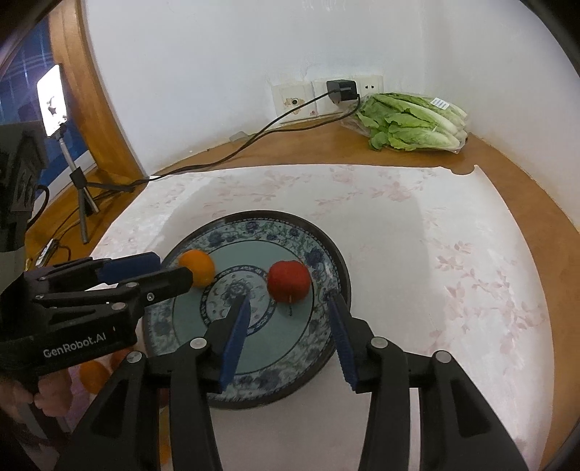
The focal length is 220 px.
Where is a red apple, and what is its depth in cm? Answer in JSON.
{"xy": [289, 278], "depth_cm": 15.0}
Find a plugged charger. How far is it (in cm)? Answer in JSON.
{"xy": [343, 90], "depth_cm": 34.4}
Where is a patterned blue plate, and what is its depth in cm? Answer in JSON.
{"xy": [289, 345], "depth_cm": 14.1}
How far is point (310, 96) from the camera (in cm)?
40.4
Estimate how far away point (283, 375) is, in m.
0.124
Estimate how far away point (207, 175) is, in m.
0.347
